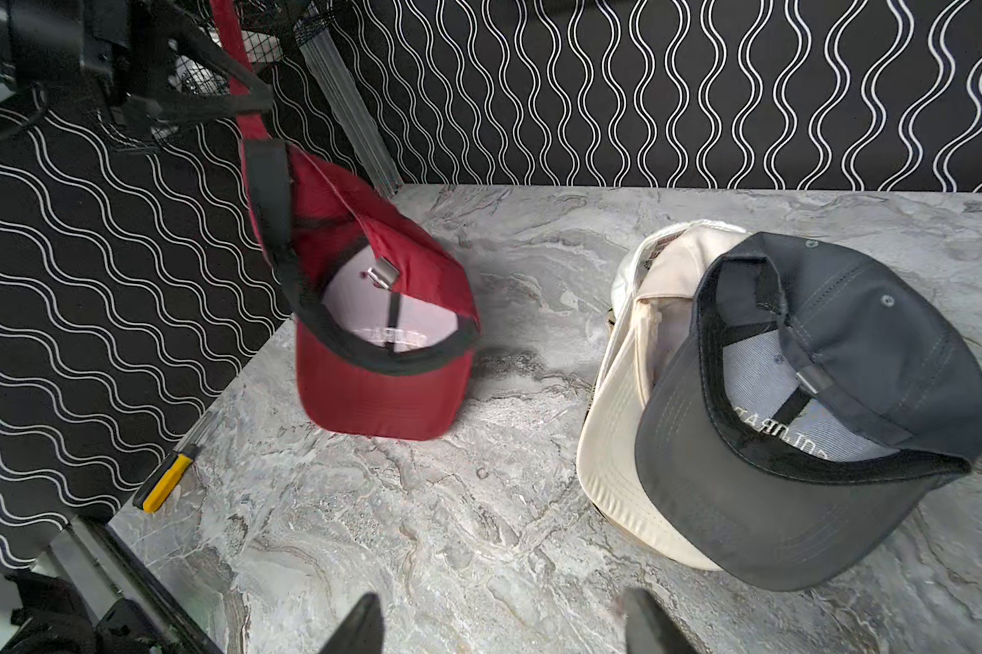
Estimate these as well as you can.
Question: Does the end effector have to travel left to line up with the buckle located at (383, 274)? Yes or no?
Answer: yes

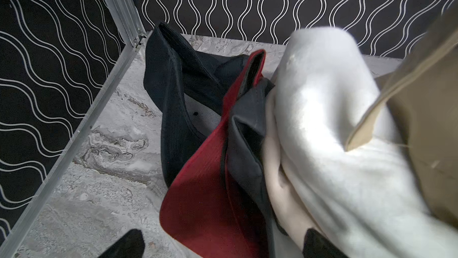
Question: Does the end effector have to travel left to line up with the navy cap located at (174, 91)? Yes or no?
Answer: yes

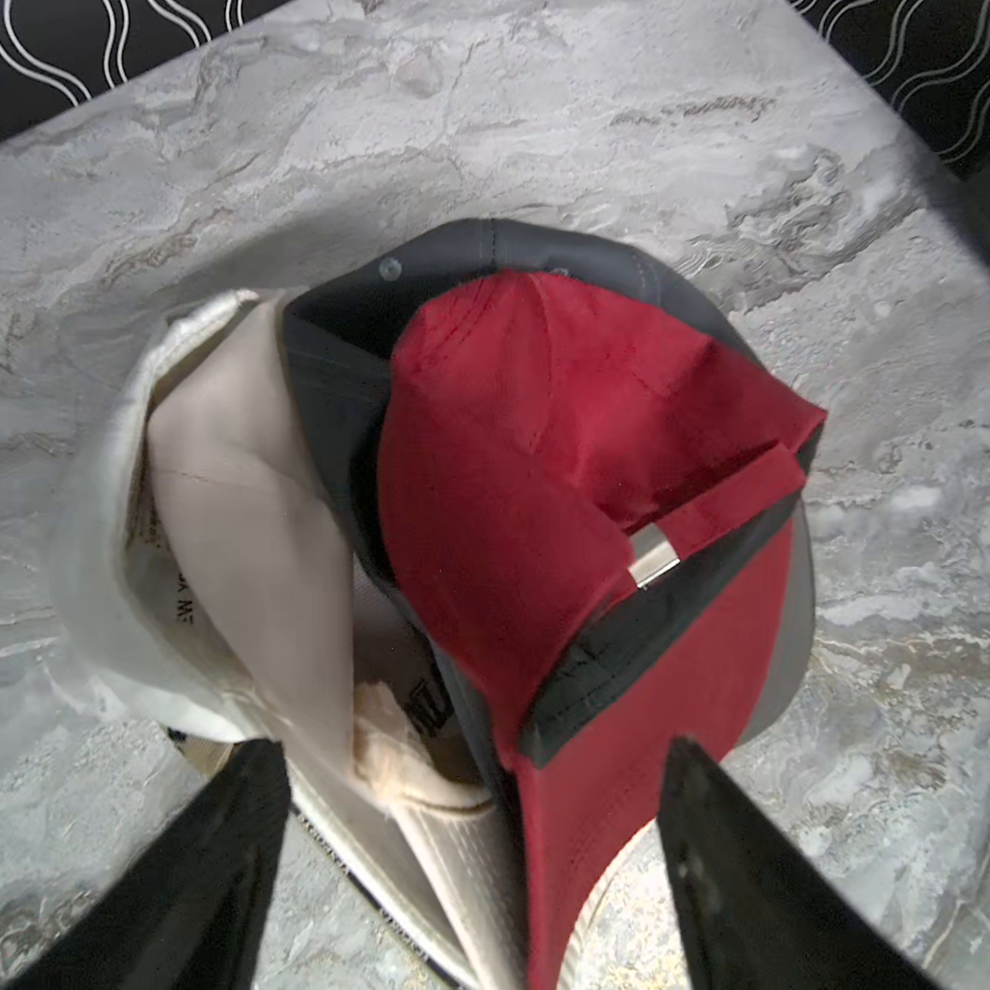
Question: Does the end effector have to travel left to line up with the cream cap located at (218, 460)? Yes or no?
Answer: yes

